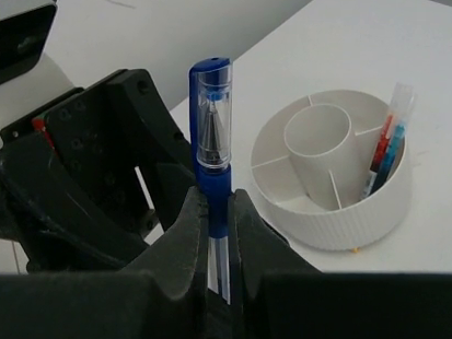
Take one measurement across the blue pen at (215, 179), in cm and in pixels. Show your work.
True size ≈ 1.1 cm
Edge pixels: (197, 179), (230, 179)
Size in the image = 230 − 197 = 33 px
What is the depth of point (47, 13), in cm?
17.1
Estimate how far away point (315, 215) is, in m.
0.361
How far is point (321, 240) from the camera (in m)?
0.399
